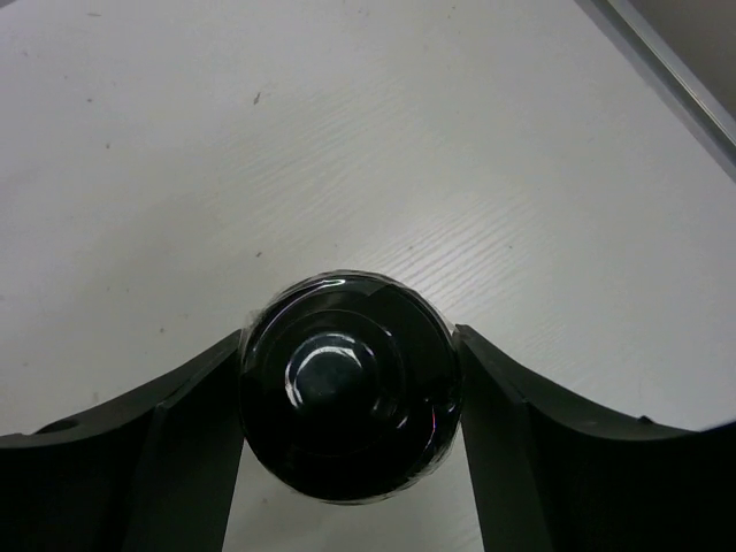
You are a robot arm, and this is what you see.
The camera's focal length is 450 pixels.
How wide is the black-lidded jar from the gripper's point of view?
[1] 54mm [2] 79mm [3] 37mm [4] 117mm
1
Estimate how far from the lens the black-lidded jar is.
[1] 49mm [2] 107mm
2
